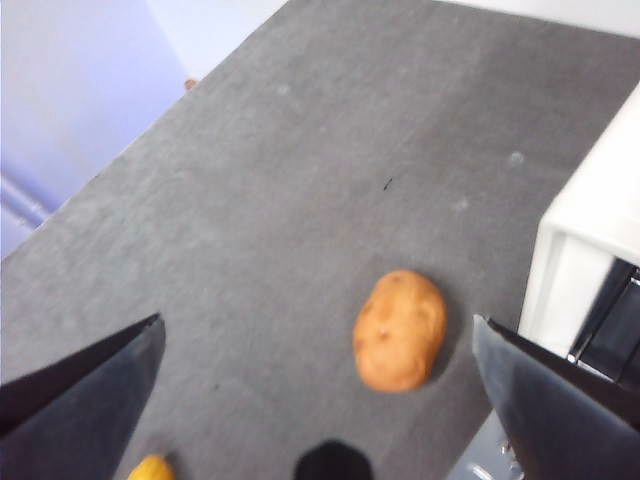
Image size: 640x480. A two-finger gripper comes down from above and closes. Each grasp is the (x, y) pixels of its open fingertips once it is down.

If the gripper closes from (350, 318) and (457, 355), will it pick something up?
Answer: Yes

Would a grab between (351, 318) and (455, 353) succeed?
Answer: Yes

